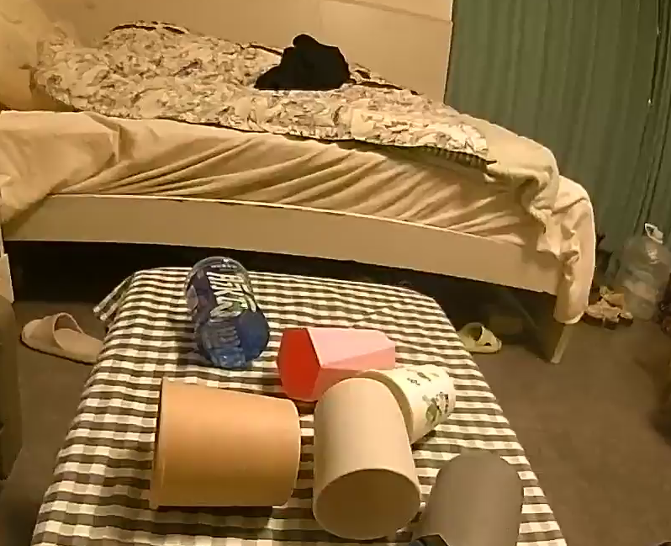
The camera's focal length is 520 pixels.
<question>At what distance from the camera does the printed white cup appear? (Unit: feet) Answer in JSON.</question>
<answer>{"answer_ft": 1.3}</answer>
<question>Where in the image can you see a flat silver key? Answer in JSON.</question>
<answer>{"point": null}</answer>
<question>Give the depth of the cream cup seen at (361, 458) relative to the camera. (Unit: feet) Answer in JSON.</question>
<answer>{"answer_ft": 1.0}</answer>
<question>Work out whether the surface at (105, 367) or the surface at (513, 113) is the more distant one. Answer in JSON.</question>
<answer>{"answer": "surface at (513, 113)"}</answer>
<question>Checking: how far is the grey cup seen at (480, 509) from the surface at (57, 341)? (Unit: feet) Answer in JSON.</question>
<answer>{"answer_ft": 4.1}</answer>
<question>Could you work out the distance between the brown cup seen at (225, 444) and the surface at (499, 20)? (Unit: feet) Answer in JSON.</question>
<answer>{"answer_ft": 10.3}</answer>
